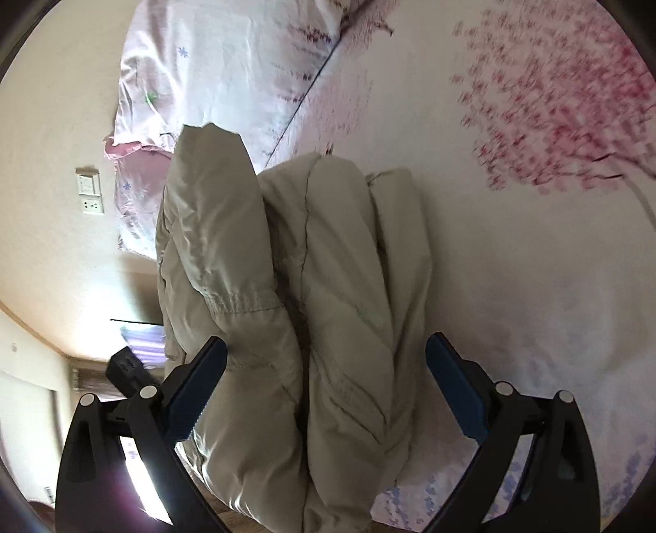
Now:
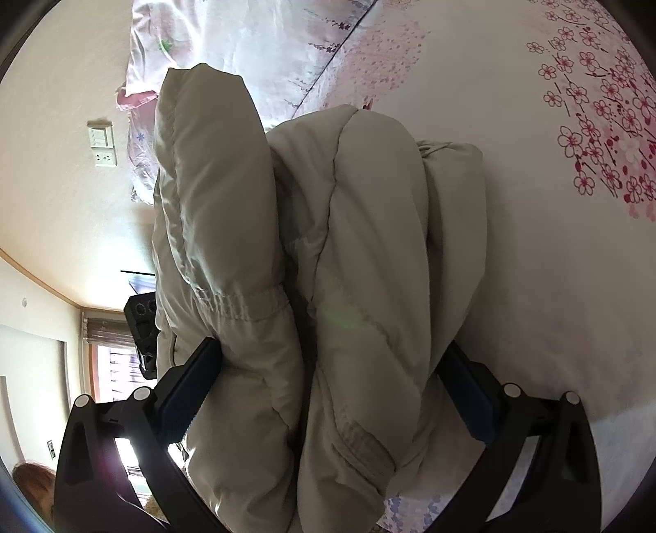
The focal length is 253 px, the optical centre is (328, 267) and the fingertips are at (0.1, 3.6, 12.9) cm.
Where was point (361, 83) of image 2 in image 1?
[323, 130]
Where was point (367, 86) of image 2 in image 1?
[328, 133]
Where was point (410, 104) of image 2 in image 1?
[363, 146]
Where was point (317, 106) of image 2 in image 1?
[287, 153]
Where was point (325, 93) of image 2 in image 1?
[294, 141]
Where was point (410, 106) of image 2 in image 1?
[363, 148]
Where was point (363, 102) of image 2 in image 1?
[326, 147]
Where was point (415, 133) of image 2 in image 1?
[363, 169]
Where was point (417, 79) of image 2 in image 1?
[367, 123]
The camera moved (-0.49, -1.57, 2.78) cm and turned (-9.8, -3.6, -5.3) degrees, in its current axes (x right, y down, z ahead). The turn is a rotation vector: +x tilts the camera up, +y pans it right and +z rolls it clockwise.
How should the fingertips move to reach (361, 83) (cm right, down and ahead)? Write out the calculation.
In image 1: (323, 130)
Lens distortion: too large to triangulate
Depth by eye ≈ 18.1 cm
Right of the camera ≈ 3.0 cm
Down from the camera ≈ -16.5 cm
Offset = (right, down, depth) − fingertips = (3.0, -16.5, 18.1) − (0.1, 3.6, 12.9) = (2.9, -20.1, 5.2) cm
Is that point where the fingertips would close? no
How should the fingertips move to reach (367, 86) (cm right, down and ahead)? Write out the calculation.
In image 1: (328, 133)
Lens distortion: too large to triangulate
Depth by eye ≈ 17.3 cm
Right of the camera ≈ 3.4 cm
Down from the camera ≈ -15.4 cm
Offset = (right, down, depth) − fingertips = (3.4, -15.4, 17.3) − (0.1, 3.6, 12.9) = (3.3, -19.0, 4.4) cm
Is that point where the fingertips would close? no
